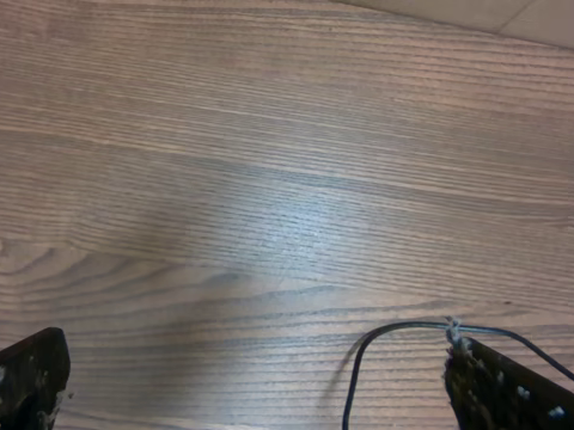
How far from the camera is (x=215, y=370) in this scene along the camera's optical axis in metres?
0.307

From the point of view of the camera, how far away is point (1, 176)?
0.967ft

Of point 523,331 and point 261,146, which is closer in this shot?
point 261,146

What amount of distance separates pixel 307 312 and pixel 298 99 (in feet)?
0.599

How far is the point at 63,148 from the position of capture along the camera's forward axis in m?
0.305

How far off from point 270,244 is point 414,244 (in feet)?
0.413

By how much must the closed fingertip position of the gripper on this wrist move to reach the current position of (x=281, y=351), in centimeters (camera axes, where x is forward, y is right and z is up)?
(22.2, 0.2, -7.8)

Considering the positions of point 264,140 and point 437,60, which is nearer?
point 264,140

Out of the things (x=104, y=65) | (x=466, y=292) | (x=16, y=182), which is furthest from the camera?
(x=466, y=292)

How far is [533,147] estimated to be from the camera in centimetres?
37.4

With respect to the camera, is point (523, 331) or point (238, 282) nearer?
point (238, 282)

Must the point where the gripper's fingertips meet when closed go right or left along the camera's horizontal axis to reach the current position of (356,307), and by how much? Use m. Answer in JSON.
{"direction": "right", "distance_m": 0.065}

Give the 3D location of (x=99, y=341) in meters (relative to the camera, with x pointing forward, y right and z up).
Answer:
(0.295, -0.147, -0.099)

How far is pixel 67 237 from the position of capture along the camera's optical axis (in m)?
0.298

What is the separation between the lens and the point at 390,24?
36.3cm

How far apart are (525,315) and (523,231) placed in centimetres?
7.5

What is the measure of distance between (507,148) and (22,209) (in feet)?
1.391

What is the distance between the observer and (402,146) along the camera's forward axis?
35.3cm

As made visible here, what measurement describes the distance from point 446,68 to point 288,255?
22.7cm

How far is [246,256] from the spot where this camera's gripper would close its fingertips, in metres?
0.227

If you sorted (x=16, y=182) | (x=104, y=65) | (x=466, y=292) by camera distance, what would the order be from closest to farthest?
(x=16, y=182)
(x=104, y=65)
(x=466, y=292)

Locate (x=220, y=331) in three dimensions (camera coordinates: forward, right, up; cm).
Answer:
(31.1, -5.4, -9.4)

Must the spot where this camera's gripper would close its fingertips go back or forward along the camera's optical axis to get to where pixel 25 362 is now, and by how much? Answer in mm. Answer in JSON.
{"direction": "back", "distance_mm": 20}

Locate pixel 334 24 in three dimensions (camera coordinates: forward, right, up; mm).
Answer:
(354, 42, 173)

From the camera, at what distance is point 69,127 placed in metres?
0.307

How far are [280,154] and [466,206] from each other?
0.569ft

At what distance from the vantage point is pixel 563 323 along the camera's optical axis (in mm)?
360
